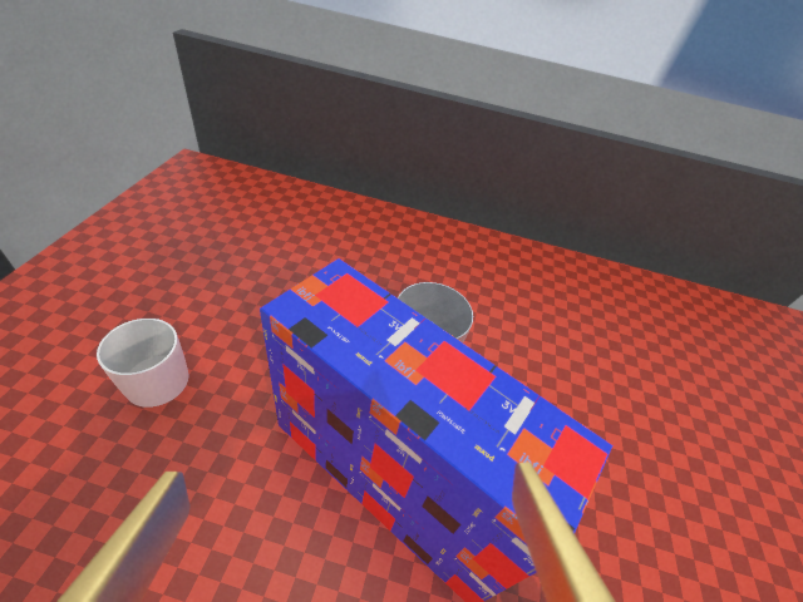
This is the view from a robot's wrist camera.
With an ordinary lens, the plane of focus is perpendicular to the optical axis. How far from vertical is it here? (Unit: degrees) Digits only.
46
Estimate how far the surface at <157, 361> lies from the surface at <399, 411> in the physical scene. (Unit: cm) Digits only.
26.5
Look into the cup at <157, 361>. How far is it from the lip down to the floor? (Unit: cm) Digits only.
4.7
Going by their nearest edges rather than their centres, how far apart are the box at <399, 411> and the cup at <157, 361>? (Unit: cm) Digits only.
8.7
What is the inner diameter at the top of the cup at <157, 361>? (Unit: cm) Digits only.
5.1
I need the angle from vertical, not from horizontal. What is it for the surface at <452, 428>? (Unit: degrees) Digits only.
90
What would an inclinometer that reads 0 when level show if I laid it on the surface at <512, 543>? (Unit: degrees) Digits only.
90
